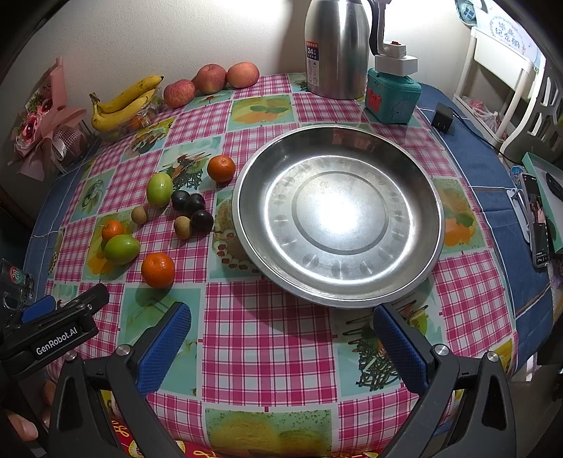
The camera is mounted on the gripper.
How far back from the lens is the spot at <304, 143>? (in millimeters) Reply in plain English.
The camera sees the spot at <304, 143> at a depth of 264 mm.
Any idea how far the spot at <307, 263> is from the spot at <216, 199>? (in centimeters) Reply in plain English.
The distance from the spot at <307, 263> to the spot at <216, 199> is 13.8 cm.
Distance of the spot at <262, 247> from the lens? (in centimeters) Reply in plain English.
Relative to the camera, the spot at <262, 247> sits at a depth of 20.9 cm.
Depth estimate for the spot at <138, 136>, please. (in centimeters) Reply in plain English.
The distance between the lens and the spot at <138, 136> is 36.8 cm.
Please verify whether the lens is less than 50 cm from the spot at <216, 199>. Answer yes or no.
Yes
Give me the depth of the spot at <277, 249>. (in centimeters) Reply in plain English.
Seen from the camera, the spot at <277, 249> lies at a depth of 22.0 cm.
